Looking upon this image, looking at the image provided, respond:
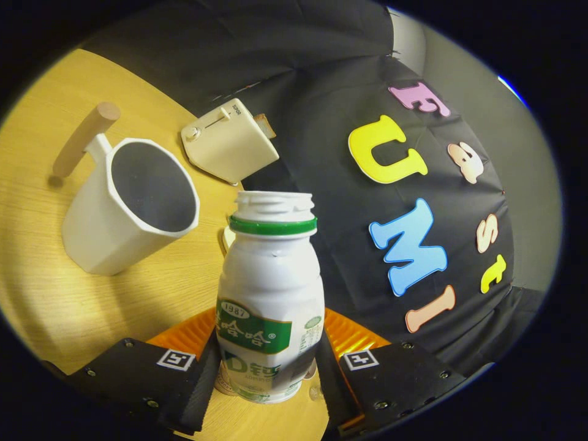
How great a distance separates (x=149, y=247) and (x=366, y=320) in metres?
0.839

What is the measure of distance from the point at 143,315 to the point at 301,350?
0.164 m

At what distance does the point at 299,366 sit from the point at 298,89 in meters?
1.212

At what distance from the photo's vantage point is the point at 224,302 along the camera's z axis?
0.083 metres

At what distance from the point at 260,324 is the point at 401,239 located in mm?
785

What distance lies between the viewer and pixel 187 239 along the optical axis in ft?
0.929

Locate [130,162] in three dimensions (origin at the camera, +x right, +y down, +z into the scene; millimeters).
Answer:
(-125, -55, 112)

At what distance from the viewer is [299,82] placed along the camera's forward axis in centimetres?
88.0

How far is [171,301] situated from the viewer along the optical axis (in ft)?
0.604

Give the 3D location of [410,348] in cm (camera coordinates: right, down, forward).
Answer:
(6.0, 6.9, 6.5)

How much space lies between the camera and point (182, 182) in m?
0.153

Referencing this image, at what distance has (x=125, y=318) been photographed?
11.3 centimetres

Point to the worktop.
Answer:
(34, 245)

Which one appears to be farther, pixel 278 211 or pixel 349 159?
pixel 349 159

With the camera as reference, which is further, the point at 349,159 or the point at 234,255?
the point at 349,159

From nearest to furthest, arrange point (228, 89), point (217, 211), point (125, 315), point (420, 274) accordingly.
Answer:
1. point (125, 315)
2. point (217, 211)
3. point (420, 274)
4. point (228, 89)

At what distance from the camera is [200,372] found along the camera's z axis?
54mm

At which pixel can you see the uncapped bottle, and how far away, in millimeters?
[270,288], 78 millimeters

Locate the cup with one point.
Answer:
(128,206)

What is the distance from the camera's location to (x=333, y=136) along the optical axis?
2.670ft
